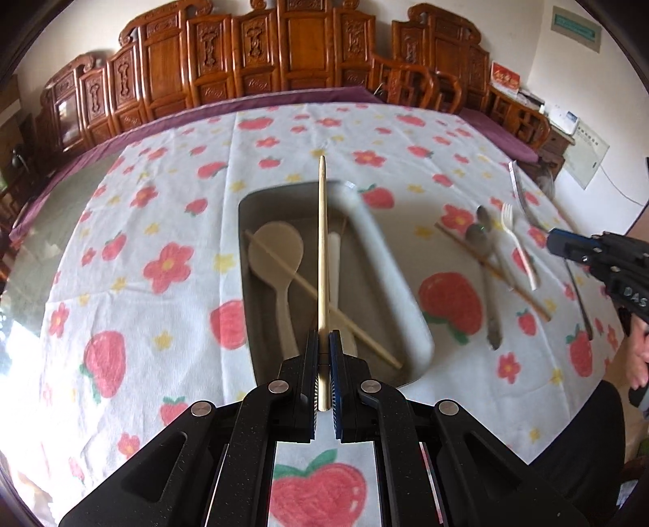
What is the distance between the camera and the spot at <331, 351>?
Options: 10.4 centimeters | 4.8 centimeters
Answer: 10.4 centimeters
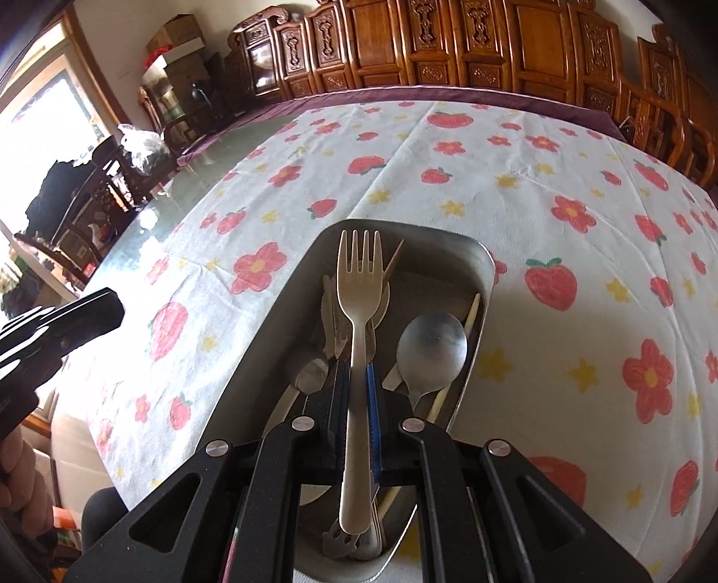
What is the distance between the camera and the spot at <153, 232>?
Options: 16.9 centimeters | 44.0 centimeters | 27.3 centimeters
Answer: 44.0 centimeters
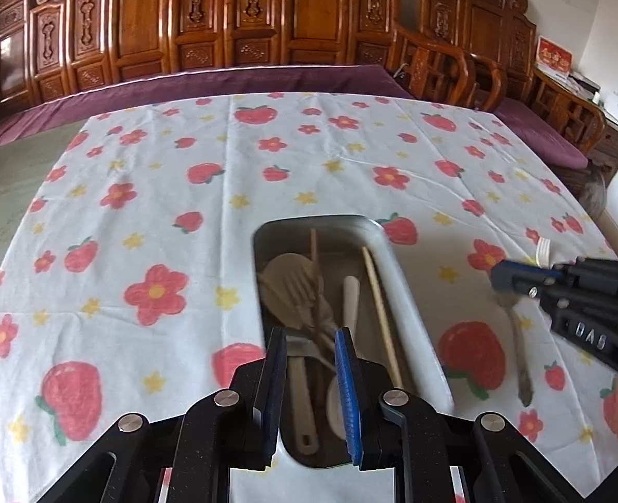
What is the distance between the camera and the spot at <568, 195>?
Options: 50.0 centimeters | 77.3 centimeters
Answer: 50.0 centimeters
